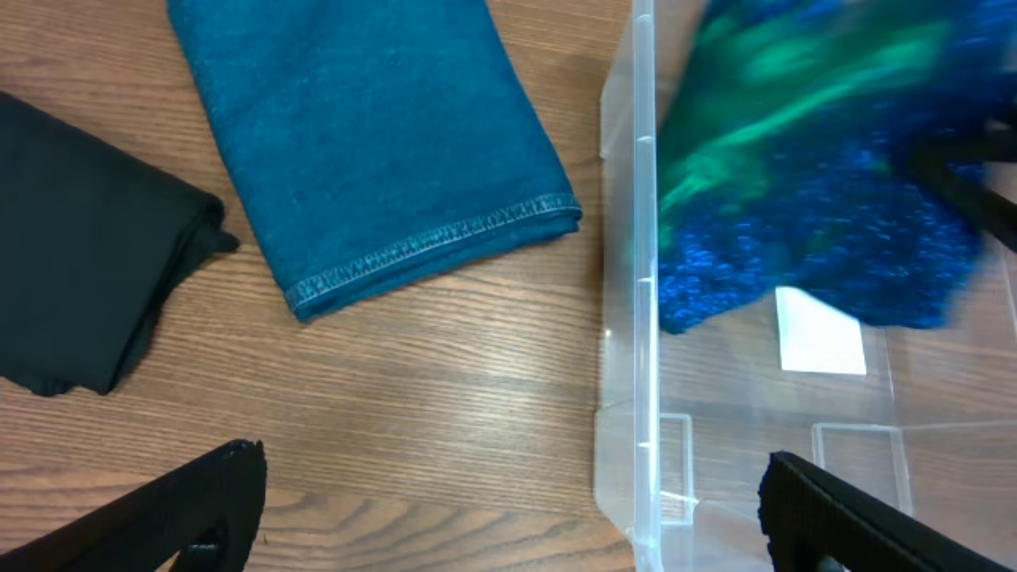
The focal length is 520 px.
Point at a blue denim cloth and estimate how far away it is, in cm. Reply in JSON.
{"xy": [393, 164], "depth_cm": 34.4}
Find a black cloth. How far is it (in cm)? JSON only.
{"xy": [112, 231], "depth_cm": 32.0}
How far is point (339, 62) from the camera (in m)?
0.353
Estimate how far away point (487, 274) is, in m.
0.391
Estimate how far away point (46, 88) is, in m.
0.380
